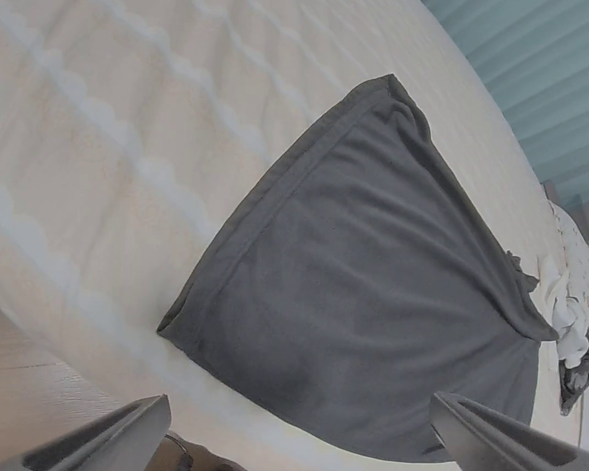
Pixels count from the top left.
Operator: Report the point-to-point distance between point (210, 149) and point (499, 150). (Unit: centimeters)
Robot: 85 cm.
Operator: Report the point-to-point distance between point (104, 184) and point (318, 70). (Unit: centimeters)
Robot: 24 cm.
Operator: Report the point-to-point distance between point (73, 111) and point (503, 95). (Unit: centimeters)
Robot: 180 cm.
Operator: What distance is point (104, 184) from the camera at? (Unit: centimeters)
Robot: 13 cm.
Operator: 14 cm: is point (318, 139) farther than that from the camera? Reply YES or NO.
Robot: YES.
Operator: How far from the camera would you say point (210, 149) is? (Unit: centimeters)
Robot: 18 cm.
